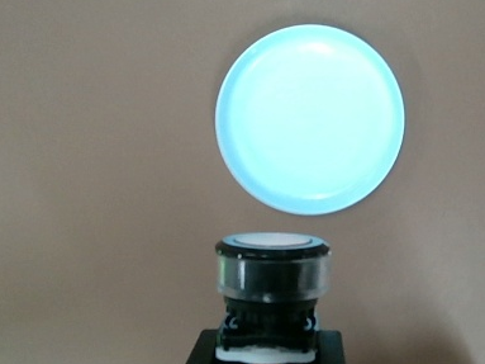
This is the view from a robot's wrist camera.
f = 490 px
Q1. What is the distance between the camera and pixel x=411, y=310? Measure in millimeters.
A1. Estimated at 525 millimeters.

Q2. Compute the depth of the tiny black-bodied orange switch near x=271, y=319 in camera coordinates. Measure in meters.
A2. It's 0.139 meters away.

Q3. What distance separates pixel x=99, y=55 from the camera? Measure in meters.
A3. 0.519 meters.

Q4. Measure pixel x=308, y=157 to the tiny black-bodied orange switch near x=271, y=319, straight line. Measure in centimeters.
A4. I'd say 37.3 centimeters.

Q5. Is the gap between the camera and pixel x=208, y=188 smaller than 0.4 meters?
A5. Nope.

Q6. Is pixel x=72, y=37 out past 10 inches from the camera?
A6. Yep.

